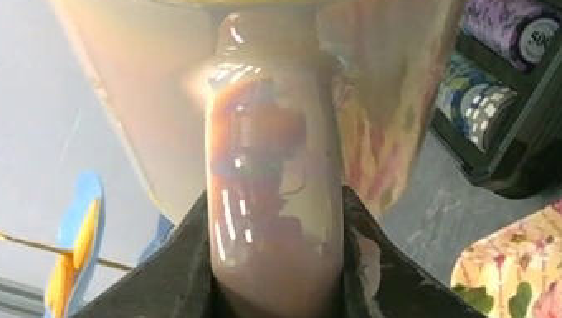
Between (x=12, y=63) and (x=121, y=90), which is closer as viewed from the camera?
(x=121, y=90)

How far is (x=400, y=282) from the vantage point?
9.4cm

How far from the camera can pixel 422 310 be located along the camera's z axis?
0.085 metres

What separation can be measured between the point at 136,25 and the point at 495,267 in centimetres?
38.0

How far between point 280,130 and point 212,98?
13 mm

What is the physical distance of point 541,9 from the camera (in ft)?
1.292

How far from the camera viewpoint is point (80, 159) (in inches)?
33.31

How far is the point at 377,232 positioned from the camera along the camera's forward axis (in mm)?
116

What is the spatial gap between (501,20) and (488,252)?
0.143 m

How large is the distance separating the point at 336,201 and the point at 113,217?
82.8 cm

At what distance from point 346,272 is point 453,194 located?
1.417 ft

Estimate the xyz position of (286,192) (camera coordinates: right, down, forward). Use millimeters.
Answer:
(1, 5, 105)

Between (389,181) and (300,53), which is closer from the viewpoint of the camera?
(300,53)

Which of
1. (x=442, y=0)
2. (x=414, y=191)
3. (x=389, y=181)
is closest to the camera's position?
(x=442, y=0)

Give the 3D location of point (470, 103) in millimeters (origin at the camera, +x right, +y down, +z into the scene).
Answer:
(112, -33, 418)

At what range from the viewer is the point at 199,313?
0.288 ft

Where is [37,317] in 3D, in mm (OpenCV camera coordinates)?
(-320, 206, 957)

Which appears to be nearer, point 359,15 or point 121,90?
point 359,15

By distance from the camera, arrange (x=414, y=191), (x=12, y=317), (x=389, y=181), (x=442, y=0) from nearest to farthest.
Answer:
(x=442, y=0) → (x=389, y=181) → (x=414, y=191) → (x=12, y=317)

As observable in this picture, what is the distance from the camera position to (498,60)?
0.430m

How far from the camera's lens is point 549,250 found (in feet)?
1.339

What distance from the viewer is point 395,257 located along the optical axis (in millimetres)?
104
